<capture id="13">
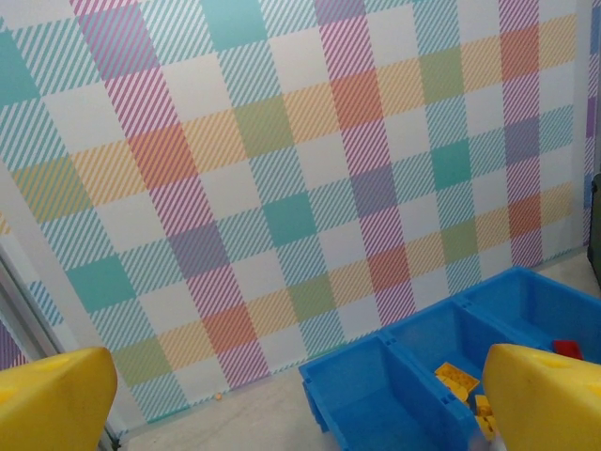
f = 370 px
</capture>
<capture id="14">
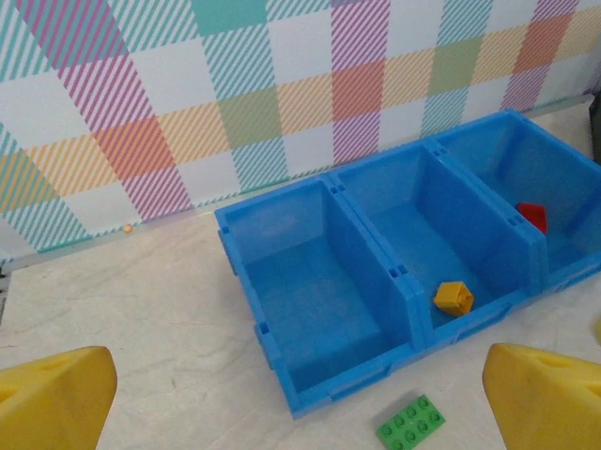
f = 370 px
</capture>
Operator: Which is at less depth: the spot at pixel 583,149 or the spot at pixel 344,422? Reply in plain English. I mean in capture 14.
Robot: That's the spot at pixel 344,422.
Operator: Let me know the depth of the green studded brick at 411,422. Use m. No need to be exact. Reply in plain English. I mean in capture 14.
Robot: The depth is 0.37 m.
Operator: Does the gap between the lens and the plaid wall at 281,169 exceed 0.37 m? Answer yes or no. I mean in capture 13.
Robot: Yes.
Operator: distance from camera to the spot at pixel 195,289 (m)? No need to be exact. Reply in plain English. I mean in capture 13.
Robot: 0.68 m, roughly.
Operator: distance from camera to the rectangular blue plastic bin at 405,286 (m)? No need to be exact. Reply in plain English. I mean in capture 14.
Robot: It's roughly 0.36 m from the lens.
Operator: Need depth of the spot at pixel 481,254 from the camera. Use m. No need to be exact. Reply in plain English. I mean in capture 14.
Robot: I'd estimate 0.46 m.
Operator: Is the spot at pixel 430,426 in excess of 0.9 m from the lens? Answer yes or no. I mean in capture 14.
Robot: No.
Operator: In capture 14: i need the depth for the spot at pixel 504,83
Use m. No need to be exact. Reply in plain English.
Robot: It's 0.67 m away.
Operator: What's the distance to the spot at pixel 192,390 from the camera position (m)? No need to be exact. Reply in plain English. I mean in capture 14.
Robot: It's 0.43 m away.
